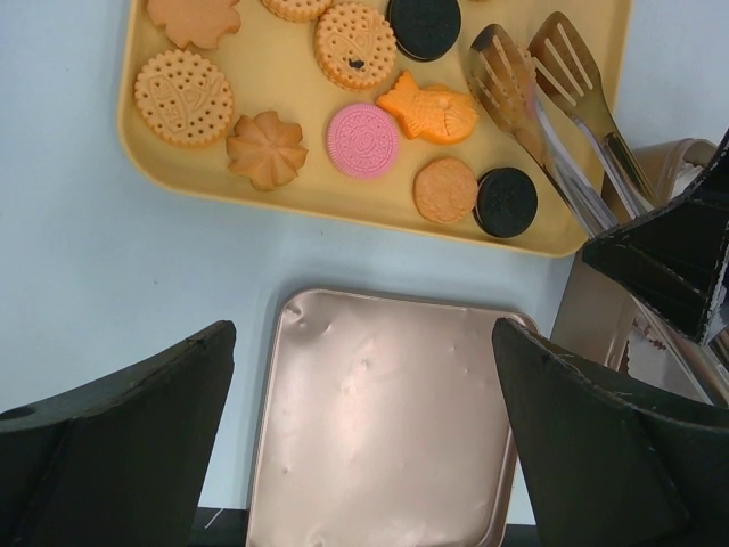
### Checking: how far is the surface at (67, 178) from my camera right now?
About 0.222 m

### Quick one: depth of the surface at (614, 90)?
About 0.312 m

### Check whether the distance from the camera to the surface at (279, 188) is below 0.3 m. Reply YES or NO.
YES

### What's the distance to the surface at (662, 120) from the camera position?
About 0.346 m

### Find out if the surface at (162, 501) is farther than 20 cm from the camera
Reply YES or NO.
NO

